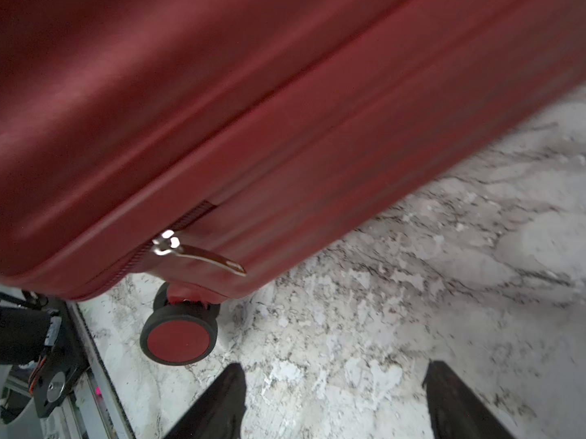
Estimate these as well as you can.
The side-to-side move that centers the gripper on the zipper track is 0.092 meters left.
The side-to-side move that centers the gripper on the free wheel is 0.106 meters left.
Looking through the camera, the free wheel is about 0.194 meters away.
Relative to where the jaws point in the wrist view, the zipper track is 0.016 meters up.
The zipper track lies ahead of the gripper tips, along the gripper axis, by 0.036 meters.
